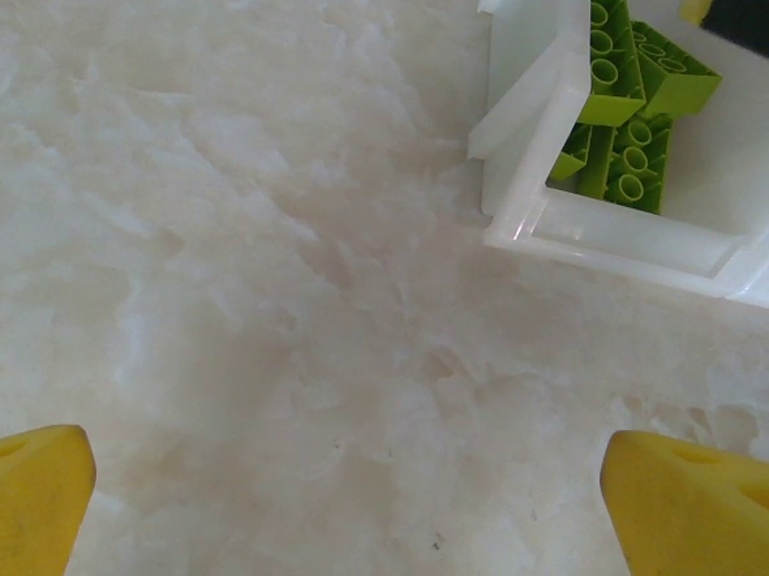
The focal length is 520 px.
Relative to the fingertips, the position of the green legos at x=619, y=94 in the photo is higher.
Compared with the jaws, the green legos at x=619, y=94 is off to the right.
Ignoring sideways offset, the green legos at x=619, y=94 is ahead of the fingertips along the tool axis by 16.6 cm.
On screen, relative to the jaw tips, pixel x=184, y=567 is lower.
